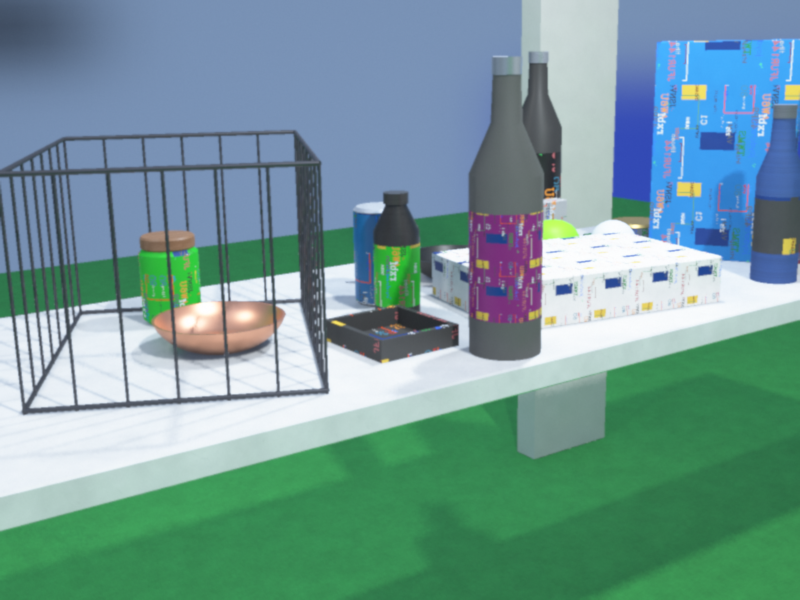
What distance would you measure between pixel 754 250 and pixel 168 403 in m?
0.82

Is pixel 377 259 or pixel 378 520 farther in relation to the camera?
pixel 378 520

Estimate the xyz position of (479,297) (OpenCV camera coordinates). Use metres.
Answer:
(0.081, -0.003, 1.035)

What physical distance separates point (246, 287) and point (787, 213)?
0.72 meters

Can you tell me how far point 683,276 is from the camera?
4.017 ft

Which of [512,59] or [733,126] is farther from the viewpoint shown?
[733,126]

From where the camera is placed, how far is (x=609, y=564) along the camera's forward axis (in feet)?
7.24

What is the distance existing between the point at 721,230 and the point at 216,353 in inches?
31.32

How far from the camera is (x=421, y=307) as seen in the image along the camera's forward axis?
1.26 m

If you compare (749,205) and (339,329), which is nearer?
(339,329)

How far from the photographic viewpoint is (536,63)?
1.55 m

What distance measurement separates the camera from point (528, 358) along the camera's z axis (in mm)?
1044

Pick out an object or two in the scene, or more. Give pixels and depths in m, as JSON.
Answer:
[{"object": "box", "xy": [715, 138], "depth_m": 1.456}, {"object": "bottle", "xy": [396, 254], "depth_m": 1.180}]

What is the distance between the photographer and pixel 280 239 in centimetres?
601.9

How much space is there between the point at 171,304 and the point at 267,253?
474.7 cm

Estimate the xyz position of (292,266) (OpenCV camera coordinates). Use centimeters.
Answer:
(-55.5, -17.3, 527.1)

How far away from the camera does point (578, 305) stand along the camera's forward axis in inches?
45.99

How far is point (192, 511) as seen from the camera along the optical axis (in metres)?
2.50
